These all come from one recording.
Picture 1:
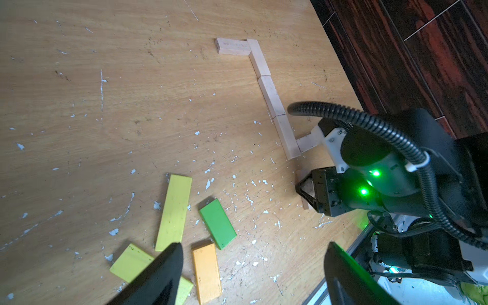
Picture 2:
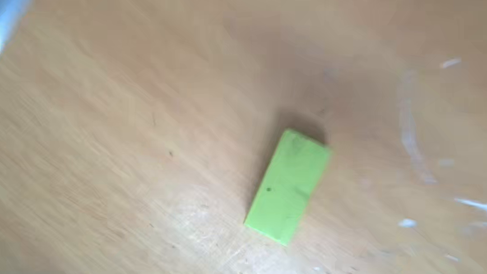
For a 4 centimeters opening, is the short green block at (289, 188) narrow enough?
yes
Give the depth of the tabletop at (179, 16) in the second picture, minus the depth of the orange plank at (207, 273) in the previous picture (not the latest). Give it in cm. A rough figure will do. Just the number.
-3
